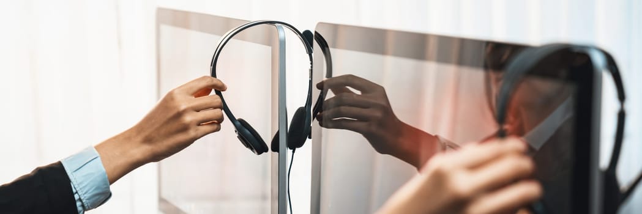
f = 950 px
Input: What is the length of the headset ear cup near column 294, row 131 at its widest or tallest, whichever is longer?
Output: 7 cm end to end.
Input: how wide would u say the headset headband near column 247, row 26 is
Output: Maybe 14 cm.
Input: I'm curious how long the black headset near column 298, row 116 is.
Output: Looks like 18 cm.
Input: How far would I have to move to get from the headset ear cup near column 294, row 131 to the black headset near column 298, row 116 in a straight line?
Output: It's about 3 cm.
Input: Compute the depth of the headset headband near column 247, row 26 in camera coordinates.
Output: The depth is 126 cm.
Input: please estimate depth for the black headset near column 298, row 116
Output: 133 cm.
